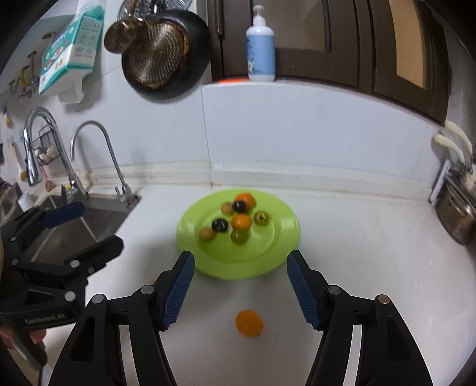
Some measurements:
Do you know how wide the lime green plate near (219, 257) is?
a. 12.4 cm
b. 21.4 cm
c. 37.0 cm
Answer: b.
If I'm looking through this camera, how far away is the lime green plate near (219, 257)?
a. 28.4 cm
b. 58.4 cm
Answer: a.
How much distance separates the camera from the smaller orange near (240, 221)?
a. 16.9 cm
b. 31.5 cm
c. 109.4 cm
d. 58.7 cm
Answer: b.
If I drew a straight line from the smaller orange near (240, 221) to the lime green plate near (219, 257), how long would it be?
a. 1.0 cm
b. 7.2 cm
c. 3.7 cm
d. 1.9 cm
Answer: b.
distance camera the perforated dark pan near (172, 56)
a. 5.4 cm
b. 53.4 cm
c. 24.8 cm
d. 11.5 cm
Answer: c.
